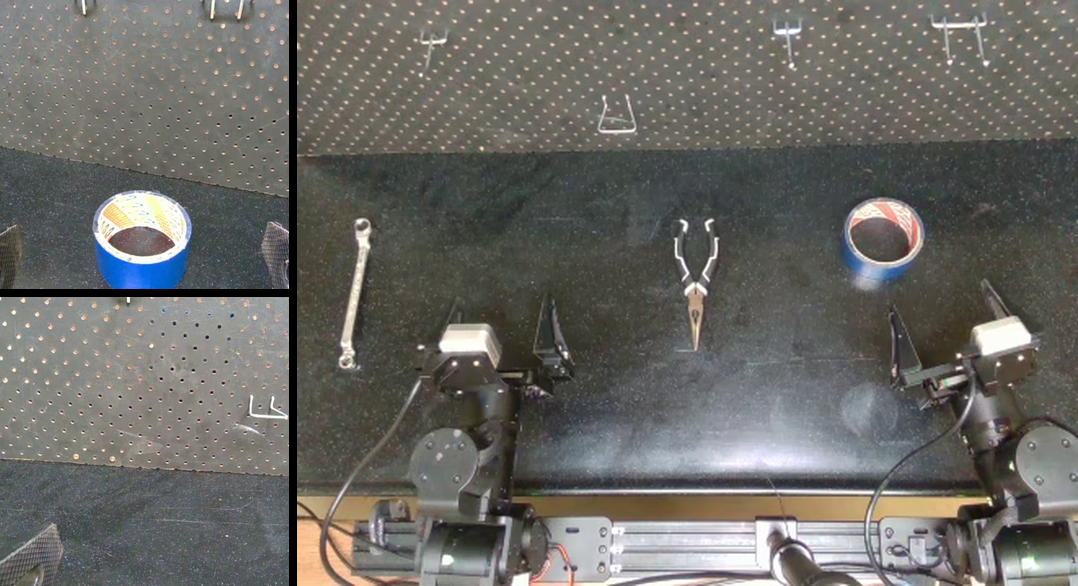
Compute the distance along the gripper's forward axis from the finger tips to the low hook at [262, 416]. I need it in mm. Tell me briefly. Estimated 254 mm.
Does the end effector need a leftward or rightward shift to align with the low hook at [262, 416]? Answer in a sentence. The answer is right.
